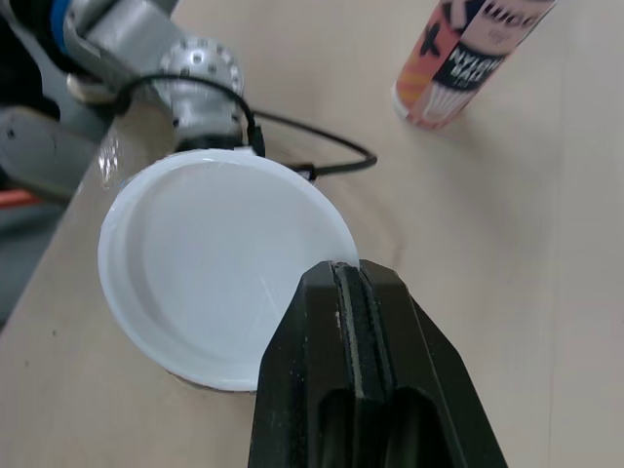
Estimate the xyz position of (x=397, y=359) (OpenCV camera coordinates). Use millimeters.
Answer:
(13, 19, 60)

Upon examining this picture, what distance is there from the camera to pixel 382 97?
330 millimetres

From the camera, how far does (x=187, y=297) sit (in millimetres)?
107

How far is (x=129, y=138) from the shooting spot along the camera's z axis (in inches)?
11.03

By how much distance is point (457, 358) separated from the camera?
0.06 meters

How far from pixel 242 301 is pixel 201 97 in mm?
170

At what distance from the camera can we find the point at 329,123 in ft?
1.02

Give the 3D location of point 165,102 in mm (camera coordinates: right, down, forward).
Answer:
(-93, -83, 236)

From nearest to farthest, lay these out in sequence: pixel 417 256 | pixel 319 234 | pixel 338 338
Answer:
1. pixel 338 338
2. pixel 319 234
3. pixel 417 256

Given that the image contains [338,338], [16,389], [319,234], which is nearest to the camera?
[338,338]

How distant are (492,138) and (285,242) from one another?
301 millimetres

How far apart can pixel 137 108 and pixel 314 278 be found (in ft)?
0.89

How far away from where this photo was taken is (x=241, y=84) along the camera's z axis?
0.25m

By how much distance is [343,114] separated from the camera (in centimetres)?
31.7

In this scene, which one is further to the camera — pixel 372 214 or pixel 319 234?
pixel 372 214

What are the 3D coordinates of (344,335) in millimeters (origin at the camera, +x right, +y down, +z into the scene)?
(5, 17, 63)

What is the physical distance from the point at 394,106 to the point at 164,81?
0.621ft

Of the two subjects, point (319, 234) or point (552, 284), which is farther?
point (552, 284)

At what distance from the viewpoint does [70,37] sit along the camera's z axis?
23.5cm

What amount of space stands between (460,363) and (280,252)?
5.7cm

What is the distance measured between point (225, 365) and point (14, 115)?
17.84 inches

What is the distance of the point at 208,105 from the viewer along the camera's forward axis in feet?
0.77

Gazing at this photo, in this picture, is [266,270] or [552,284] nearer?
[266,270]
